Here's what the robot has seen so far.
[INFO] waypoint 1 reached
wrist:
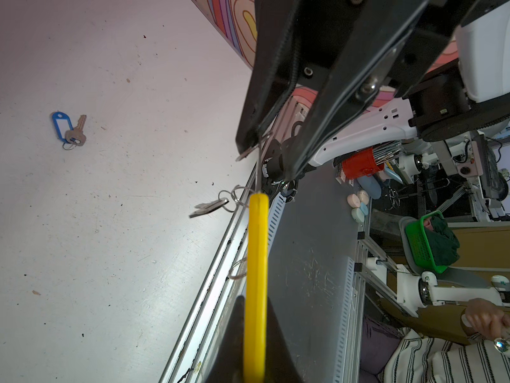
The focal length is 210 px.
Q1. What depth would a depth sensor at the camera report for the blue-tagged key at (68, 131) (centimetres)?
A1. I'd say 33.8 cm.

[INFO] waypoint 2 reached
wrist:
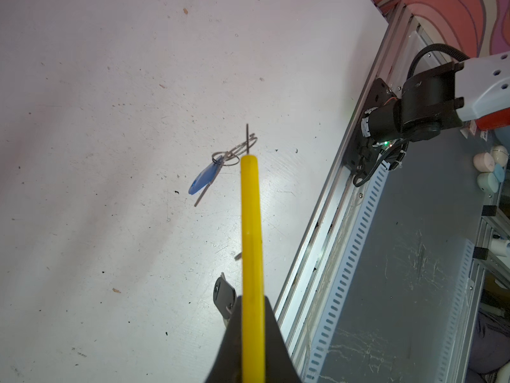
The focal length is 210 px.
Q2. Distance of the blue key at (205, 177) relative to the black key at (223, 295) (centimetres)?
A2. ~16.0 cm

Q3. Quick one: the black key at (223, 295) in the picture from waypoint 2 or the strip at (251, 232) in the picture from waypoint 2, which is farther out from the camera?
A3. That would be the black key.

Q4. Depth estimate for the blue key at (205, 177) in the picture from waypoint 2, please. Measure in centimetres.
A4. Approximately 29.7 cm.

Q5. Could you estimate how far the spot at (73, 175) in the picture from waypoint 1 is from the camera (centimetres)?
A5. 33.2 cm from the camera.

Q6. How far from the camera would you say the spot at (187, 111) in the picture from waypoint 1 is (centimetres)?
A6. The depth is 48.3 cm.

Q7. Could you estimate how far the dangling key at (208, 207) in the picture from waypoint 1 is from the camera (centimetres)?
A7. It's roughly 46.5 cm from the lens.

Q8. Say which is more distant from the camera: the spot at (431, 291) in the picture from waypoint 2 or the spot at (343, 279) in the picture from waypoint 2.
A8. The spot at (431, 291) in the picture from waypoint 2 sits farther back.

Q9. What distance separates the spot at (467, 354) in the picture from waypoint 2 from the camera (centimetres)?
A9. Roughly 55.4 cm.

